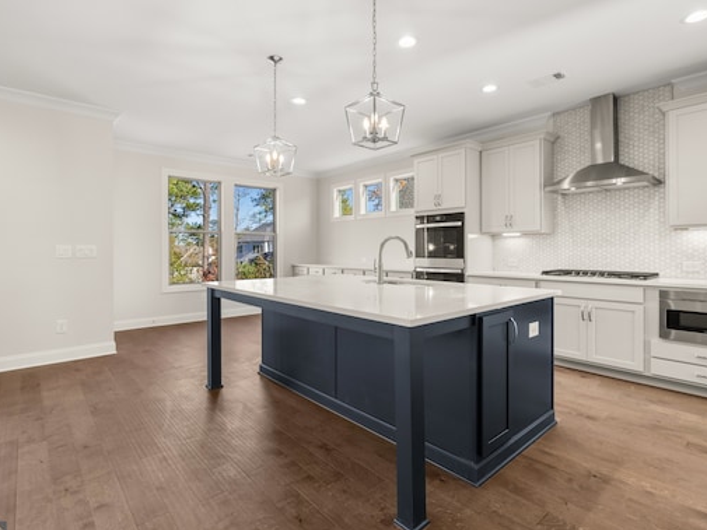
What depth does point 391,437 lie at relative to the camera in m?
2.44

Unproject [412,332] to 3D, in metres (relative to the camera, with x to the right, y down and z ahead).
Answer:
(0.25, 0.28, 1.65)

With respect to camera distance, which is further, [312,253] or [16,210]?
[312,253]

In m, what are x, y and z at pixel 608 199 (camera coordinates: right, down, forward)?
(2.66, -0.69, 4.05)

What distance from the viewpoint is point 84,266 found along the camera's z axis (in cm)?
441

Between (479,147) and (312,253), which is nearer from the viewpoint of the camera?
(479,147)

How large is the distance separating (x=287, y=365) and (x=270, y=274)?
4.27m

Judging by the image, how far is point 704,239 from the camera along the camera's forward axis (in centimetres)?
347

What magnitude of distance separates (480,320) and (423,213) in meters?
3.50

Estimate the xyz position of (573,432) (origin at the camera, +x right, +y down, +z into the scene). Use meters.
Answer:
(1.40, 1.06, 2.52)

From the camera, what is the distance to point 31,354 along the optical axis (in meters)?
4.11

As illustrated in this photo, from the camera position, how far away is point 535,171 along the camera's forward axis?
434 centimetres

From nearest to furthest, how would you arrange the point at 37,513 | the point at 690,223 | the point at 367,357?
the point at 37,513 < the point at 367,357 < the point at 690,223

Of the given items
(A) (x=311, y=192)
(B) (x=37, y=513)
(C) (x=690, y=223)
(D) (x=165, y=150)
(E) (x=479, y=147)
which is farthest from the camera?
(A) (x=311, y=192)

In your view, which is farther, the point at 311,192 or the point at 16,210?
the point at 311,192

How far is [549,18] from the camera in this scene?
2.57 meters

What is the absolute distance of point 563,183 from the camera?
3.99 metres

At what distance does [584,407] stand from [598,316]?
3.27 feet

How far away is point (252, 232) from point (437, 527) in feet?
20.1

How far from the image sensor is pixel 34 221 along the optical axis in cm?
410

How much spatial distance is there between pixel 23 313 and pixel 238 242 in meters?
3.33

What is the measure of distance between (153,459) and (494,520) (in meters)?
1.80

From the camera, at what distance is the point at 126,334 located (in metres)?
5.52
